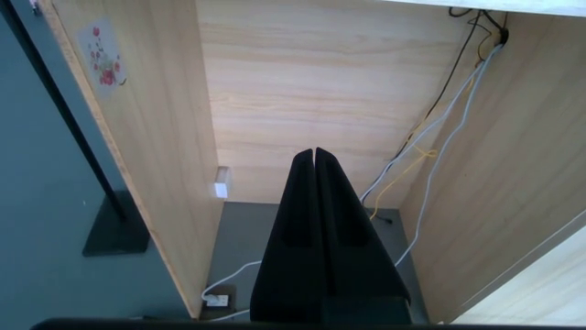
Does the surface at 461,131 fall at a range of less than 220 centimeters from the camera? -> Yes.
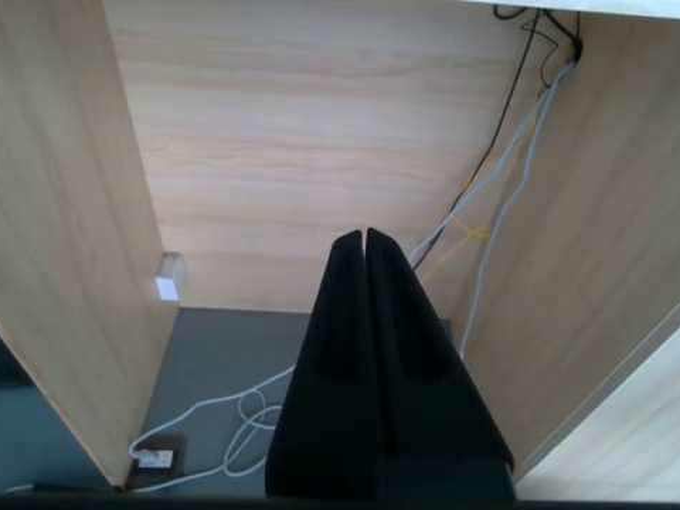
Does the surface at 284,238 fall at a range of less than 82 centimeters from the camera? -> No.
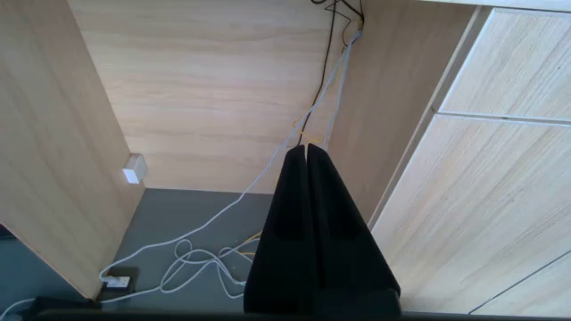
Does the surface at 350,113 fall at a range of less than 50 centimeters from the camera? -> No.
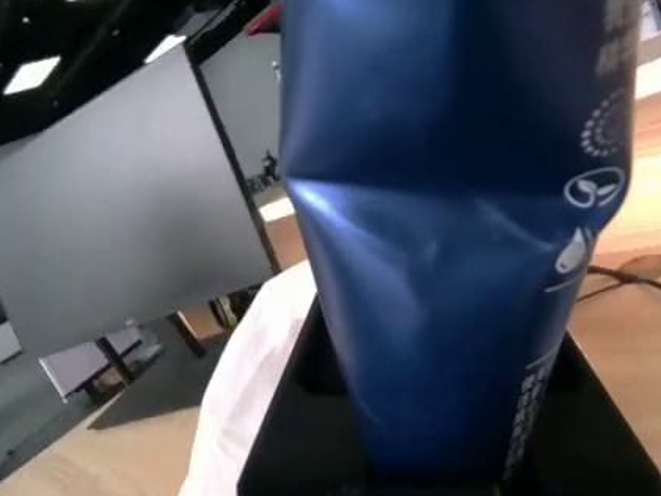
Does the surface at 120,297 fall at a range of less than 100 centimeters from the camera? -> Yes.
